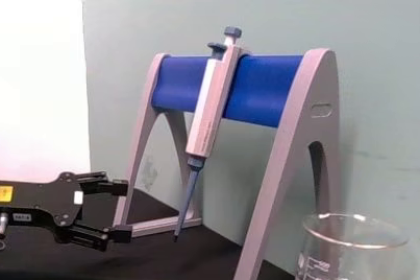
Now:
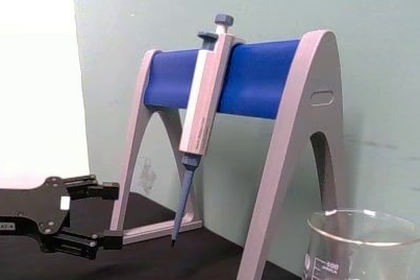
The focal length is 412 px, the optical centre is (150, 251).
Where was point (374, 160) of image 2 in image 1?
[366, 169]
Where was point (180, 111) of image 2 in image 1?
[186, 114]
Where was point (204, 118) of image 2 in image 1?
[211, 123]
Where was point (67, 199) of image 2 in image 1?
[80, 193]
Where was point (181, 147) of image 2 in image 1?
[188, 149]
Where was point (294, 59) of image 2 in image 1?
[297, 73]
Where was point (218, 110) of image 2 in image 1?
[223, 116]
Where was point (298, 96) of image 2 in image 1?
[299, 108]
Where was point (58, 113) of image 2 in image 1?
[63, 107]
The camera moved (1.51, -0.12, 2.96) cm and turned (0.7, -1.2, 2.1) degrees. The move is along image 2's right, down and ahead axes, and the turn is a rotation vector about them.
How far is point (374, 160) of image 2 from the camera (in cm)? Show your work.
Match in image 1: (366, 169)
Lens distortion: small
Corrected for the turn = (366, 169) rotated by (-0.7, 1.2, -2.1) degrees = (373, 165)
Disparity in y = 165 - 160 = 5 px, too small to triangulate
Depth by eye ~ 40.5 cm
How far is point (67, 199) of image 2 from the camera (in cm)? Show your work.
Match in image 1: (80, 193)
Lens distortion: small
Corrected for the turn = (80, 193) rotated by (-0.7, 1.2, -2.1) degrees = (87, 201)
Disparity in x = 87 - 67 = 20 px
Pixels from centre = 87 - 150 = -63 px
Depth = (focal length * move right - pixels from centre * move ahead) / disparity = (412 * 1.51 - (-63) * 2.96) / 20 = (622.12 - (-186.48)) / 20 = 808.6 / 20 = 40.4 cm
